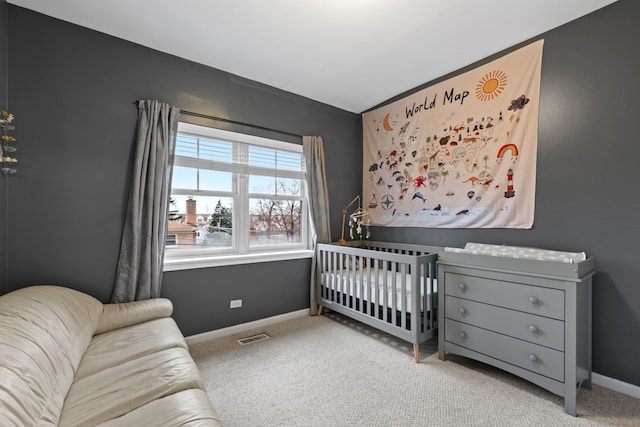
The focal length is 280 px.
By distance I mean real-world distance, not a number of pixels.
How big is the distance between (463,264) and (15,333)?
2.46 meters

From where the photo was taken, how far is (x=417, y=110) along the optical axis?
297cm

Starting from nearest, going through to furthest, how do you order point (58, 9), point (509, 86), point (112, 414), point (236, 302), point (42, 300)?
point (112, 414) → point (42, 300) → point (58, 9) → point (509, 86) → point (236, 302)

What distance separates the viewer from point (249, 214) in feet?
9.84

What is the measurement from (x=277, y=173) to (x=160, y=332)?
75.3 inches

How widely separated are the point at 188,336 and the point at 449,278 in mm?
2241

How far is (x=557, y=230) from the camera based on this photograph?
2.08m

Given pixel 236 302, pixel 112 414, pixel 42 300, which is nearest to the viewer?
pixel 112 414

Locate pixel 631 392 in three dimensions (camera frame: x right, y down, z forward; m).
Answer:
(1.96, 1.13, 1.78)

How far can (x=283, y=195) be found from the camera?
3.23 m

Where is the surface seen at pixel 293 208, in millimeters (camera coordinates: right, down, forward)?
(-315, -59, 3361)

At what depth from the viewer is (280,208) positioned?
10.7ft

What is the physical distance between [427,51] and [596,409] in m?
2.69

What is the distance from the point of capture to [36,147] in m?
1.90

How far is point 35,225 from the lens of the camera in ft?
6.26

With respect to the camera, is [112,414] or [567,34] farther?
[567,34]

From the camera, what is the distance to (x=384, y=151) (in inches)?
132

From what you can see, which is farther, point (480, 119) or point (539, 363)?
point (480, 119)

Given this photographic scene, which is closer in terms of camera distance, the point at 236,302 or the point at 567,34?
the point at 567,34

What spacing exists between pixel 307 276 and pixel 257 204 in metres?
0.99

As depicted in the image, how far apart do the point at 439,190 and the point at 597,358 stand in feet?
5.40

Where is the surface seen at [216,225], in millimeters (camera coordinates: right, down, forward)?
(-1030, 119, 2816)

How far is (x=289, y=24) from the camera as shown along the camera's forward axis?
2.03 metres
